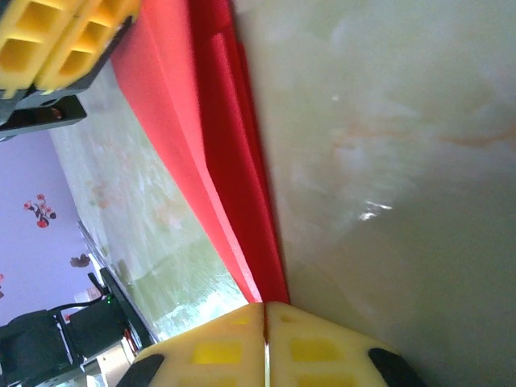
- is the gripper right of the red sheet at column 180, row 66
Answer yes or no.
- Yes.
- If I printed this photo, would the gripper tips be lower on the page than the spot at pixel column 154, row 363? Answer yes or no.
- No.
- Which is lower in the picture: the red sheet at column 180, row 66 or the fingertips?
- The fingertips.
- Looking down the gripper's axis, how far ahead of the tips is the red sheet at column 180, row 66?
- Approximately 2.3 cm.
